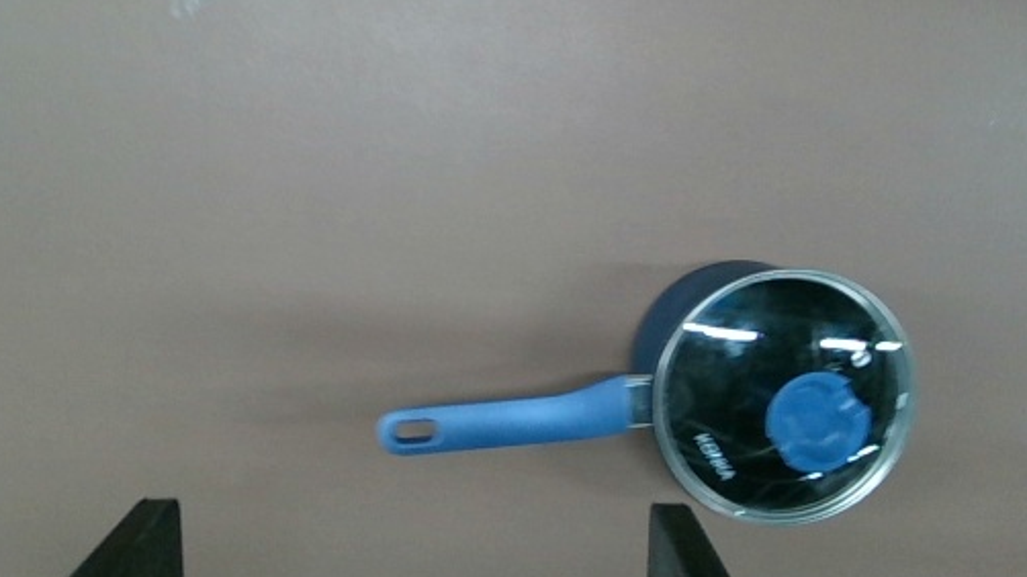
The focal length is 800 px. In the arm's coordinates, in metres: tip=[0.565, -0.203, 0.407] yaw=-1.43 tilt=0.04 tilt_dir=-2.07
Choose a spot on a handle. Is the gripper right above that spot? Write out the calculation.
Handle: pixel (504, 426)
Going straight down, the gripper lands at: (435, 238)
Gap right in the image: about 0.042 m
Gap up in the image: about -0.105 m
Image right, in the arm's axes = (cos(yaw), sin(yaw)) = (cos(-1.43), sin(-1.43)) = (0.140, -0.990)
Image up, in the arm's axes = (-sin(yaw), cos(yaw)) = (0.990, 0.140)
Move = gap right * image right + gap up * image up = 0.042 * (0.140, -0.990) + (-0.105) * (0.990, 0.140) = (-0.098, -0.056) m
Target = tip + move = (0.565, -0.203) + (-0.098, -0.056) = (0.467, -0.259) m
Distance to move = sqrt((-0.098)^2 + (-0.056)^2) = 0.113 m
Lined up (within 0.02 m)? 0.113 >= 0.02, so no
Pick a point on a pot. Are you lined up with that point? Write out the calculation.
Pot: pixel (782, 391)
Going straight down, the gripper lands at: (435, 238)
Gap right in the image: about 0.205 m
Gap up in the image: about -0.079 m
Image right, in the arm's axes = (cos(yaw), sin(yaw)) = (cos(-1.43), sin(-1.43)) = (0.140, -0.990)
Image up, in the arm's axes = (-sin(yaw), cos(yaw)) = (0.990, 0.140)
Move = gap right * image right + gap up * image up = 0.205 * (0.140, -0.990) + (-0.079) * (0.990, 0.140) = (-0.050, -0.214) m
Target = tip + move = (0.565, -0.203) + (-0.050, -0.214) = (0.515, -0.417) m
Distance to move = sqrt((-0.050)^2 + (-0.214)^2) = 0.220 m
Lined up (within 0.02 m)? 0.220 >= 0.02, so no
